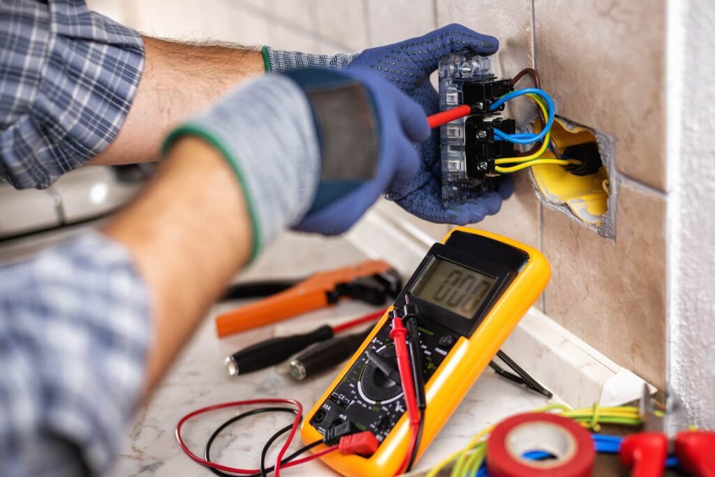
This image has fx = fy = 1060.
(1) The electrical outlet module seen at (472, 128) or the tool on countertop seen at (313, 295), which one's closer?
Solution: Of the two, the tool on countertop seen at (313, 295) and the electrical outlet module seen at (472, 128), the one nearest the camera is the electrical outlet module.
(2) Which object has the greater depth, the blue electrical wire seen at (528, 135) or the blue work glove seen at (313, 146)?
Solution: Ranking the blue electrical wire seen at (528, 135) and the blue work glove seen at (313, 146) by depth, the farther comes out as the blue electrical wire.
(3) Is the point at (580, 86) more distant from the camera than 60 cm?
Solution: yes
